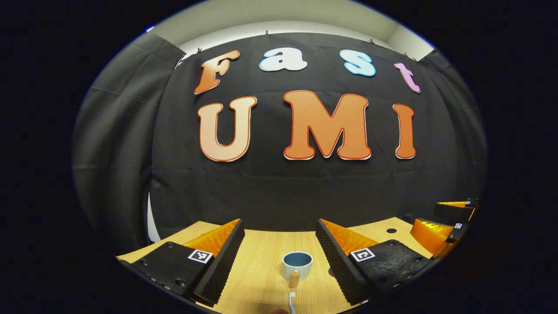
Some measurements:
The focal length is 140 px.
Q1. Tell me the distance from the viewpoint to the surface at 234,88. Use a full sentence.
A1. Relative to the camera, the surface at 234,88 sits at a depth of 537 mm.

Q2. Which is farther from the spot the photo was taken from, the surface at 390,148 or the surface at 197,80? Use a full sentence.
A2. Looking at the surface at 390,148 and the surface at 197,80, the one further back is the surface at 197,80.

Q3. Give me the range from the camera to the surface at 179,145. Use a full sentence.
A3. The camera is separated from the surface at 179,145 by 583 mm.

